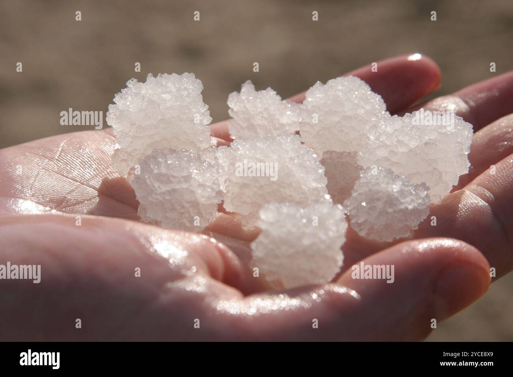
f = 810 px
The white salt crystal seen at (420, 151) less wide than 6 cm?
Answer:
yes
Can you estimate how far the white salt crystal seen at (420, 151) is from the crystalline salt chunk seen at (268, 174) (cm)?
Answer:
4.7 cm
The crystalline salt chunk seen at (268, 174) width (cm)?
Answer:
3.0 cm
